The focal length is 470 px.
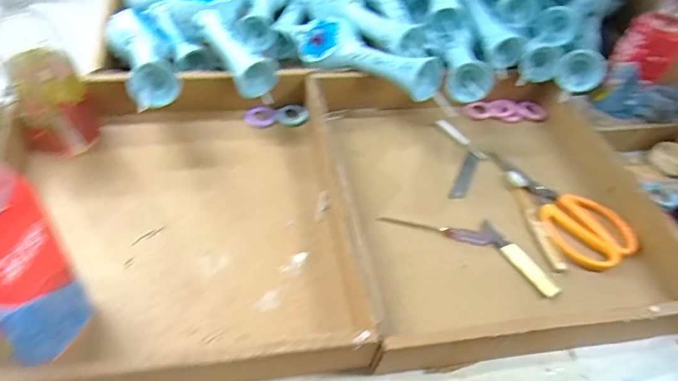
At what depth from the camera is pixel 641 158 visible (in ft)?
2.10

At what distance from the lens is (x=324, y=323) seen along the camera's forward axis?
43.0cm

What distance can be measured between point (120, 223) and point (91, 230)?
0.03 metres

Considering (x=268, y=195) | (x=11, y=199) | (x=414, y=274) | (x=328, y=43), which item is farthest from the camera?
(x=328, y=43)

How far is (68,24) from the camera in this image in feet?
2.32

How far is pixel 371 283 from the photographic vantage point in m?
0.42

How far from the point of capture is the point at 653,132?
2.130 feet

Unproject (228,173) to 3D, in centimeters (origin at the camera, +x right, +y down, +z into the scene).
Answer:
(-12.8, -1.9, 54.4)

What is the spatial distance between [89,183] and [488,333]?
44.2 centimetres

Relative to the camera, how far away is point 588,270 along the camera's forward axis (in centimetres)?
50.9

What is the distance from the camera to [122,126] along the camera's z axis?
0.59 metres

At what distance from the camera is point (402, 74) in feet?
1.83

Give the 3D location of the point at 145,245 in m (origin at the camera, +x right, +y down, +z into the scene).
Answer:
(-0.195, 0.055, 0.466)

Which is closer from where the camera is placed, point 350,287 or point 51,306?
point 51,306

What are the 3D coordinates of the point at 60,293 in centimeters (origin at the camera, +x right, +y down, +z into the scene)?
(-21.5, 7.9, 35.3)

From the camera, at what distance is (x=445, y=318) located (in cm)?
45.7

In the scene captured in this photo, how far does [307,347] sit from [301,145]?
0.28 m

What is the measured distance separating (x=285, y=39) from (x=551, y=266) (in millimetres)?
456

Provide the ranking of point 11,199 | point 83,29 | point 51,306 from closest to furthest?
point 11,199 < point 51,306 < point 83,29

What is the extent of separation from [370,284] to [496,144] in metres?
0.32

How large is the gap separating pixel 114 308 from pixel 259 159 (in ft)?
0.76

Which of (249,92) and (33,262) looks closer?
(33,262)

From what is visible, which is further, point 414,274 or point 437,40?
point 437,40
